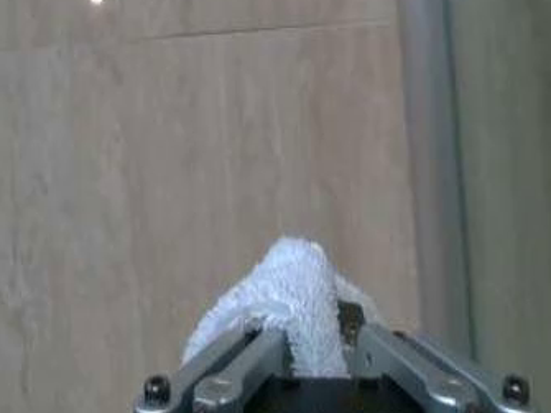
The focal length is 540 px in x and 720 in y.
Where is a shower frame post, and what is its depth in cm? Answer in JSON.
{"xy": [416, 35], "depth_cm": 49.8}
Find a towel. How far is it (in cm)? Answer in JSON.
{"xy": [282, 300], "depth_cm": 17.3}
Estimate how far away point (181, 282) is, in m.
0.460
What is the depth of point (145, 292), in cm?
45.3
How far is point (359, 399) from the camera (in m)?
0.142
